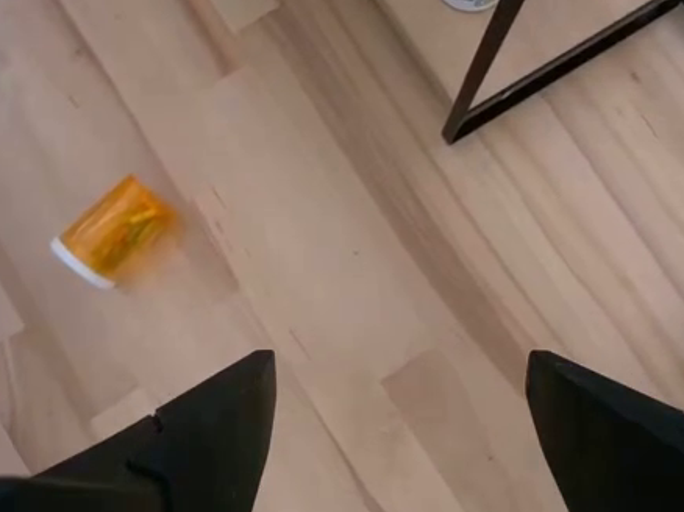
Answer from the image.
If only the right half of the picture were kept, would the small orange bottle at (130,217) be cropped out?
Yes

Which side edge of the image is the white cap at (60,250) not close to, left or right?
Right

